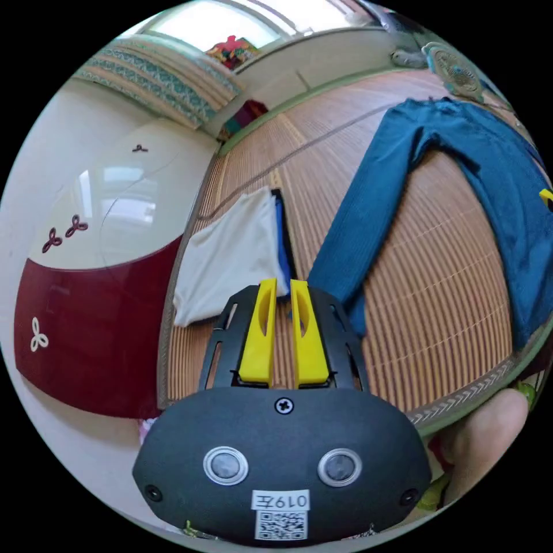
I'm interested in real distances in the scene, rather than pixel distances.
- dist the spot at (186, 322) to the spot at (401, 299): 0.431 metres
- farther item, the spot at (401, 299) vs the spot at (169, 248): The spot at (169, 248)
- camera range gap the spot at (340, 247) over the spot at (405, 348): 0.088 metres
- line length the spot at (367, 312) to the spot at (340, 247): 0.106 metres
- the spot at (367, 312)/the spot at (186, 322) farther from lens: The spot at (186, 322)
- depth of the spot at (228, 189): 0.584 metres
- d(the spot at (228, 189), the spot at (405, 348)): 0.724 metres
